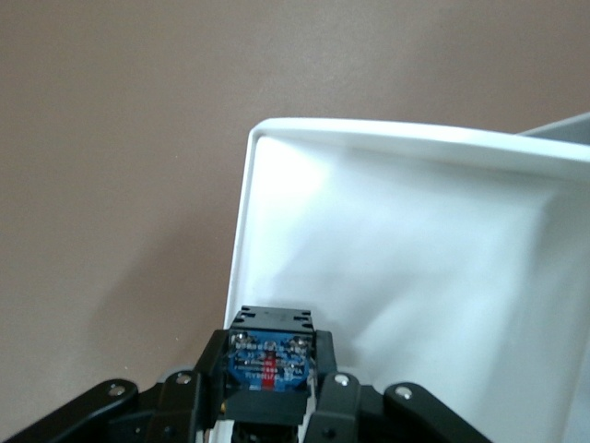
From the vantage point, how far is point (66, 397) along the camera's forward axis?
36.9cm

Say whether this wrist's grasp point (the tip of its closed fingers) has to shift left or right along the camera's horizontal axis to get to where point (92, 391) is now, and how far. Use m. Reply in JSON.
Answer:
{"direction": "left", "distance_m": 0.052}

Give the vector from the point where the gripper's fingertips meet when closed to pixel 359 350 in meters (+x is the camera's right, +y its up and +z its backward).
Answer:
(0.041, -0.002, -0.008)

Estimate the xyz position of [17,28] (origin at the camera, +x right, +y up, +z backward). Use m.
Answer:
(-0.256, 0.179, -0.326)

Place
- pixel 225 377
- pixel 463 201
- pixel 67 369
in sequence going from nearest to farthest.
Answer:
pixel 225 377
pixel 463 201
pixel 67 369

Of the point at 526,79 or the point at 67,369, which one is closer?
the point at 526,79

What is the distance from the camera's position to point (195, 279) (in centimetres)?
34.2

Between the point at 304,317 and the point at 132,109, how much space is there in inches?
10.70

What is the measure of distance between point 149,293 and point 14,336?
157 mm

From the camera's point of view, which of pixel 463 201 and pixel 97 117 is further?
pixel 97 117

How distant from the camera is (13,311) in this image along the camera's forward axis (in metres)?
0.362

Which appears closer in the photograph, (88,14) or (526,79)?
(526,79)

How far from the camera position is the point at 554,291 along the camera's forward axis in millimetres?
162

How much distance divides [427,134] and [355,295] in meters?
0.080

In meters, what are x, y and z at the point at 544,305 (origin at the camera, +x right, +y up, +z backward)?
(0.114, -0.038, -0.164)

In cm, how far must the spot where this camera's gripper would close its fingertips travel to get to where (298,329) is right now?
2.8

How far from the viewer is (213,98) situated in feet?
1.048

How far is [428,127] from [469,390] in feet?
0.417

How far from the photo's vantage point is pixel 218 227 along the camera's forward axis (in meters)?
0.334

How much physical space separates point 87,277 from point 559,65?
46.8cm

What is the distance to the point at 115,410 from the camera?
10.2 cm

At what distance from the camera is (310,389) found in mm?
136

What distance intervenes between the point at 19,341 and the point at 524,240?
45.5 cm

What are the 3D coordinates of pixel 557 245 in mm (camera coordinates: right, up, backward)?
(117, -10, -160)

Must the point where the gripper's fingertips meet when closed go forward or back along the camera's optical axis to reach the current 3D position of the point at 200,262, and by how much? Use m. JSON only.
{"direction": "forward", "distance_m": 0.176}

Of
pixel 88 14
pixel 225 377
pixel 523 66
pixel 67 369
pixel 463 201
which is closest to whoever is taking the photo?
pixel 225 377

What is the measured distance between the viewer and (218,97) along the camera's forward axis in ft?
1.046
